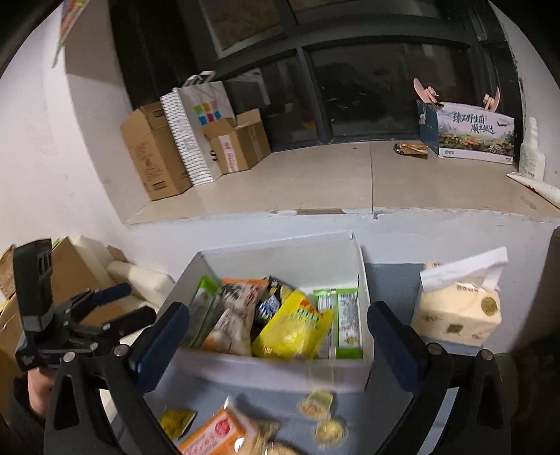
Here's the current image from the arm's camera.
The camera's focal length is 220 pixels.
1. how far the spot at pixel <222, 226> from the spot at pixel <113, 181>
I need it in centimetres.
Best guess: 61.4 cm.
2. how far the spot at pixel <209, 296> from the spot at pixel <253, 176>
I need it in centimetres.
Best guess: 41.6 cm.
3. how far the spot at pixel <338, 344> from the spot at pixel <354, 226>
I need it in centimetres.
Best guess: 20.2 cm.
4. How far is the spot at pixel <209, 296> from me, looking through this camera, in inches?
14.7 in or so.
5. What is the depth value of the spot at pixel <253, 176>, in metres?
Somewhere near 0.652 m.
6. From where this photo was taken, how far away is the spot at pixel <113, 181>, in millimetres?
Looks like 678 mm.
